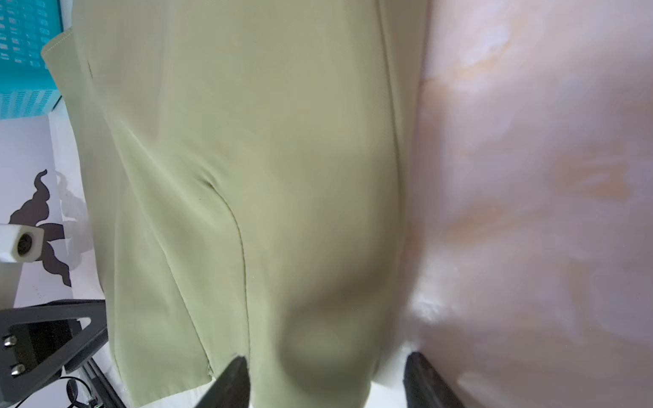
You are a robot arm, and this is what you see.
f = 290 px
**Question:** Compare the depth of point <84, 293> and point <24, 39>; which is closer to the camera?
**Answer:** Comparing point <84, 293> with point <24, 39>, the nearer to the camera is point <24, 39>.

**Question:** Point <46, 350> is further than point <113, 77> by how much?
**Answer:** In this image, point <46, 350> is behind point <113, 77> by roughly 4 centimetres.

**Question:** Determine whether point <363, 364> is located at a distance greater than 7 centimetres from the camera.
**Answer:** Yes

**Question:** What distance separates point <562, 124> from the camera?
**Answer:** The z-distance from the camera to point <562, 124> is 7 centimetres.

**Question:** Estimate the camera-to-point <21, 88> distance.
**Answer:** Measured from the camera, point <21, 88> is 36 centimetres away.

